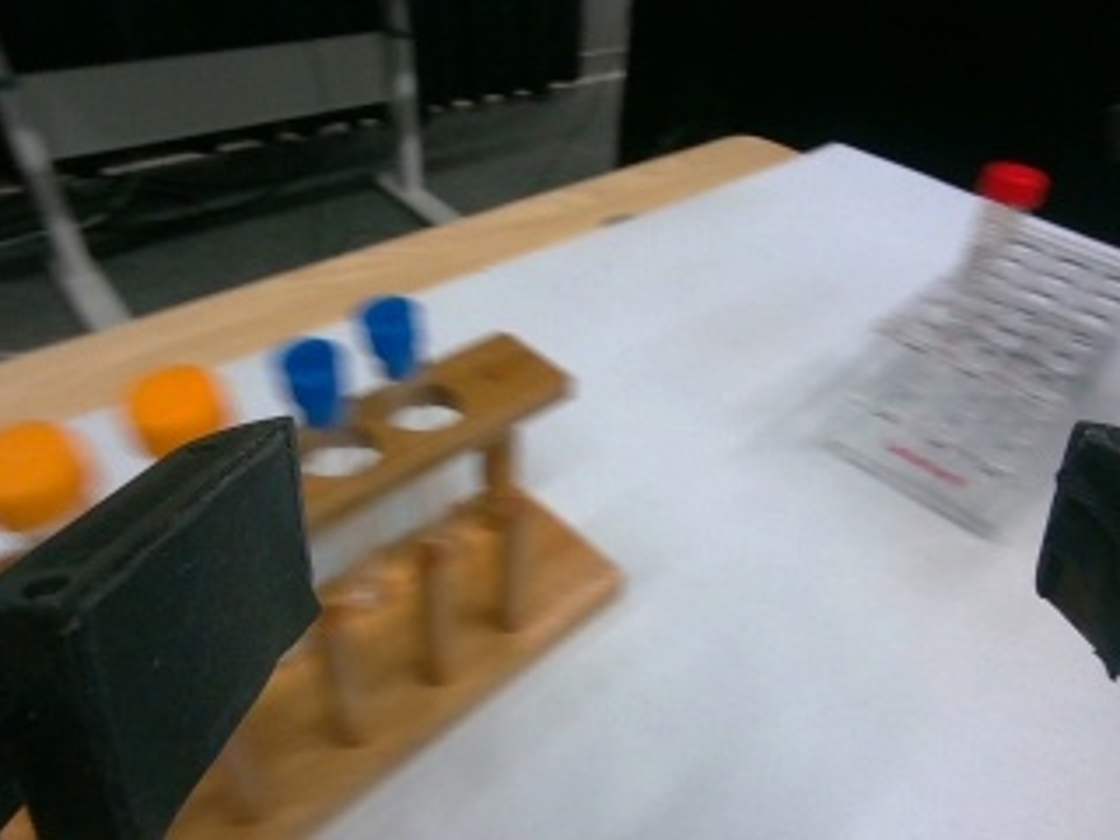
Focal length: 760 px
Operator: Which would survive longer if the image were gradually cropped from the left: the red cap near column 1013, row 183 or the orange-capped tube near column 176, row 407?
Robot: the red cap
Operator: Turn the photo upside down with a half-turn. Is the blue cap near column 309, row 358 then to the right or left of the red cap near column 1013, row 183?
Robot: right
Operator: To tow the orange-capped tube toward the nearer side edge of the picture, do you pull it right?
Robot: no
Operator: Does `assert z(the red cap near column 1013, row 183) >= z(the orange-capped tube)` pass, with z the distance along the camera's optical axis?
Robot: yes
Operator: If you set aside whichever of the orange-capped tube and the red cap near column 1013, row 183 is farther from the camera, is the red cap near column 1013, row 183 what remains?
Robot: no
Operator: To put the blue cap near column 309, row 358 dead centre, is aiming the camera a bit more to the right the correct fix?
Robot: no
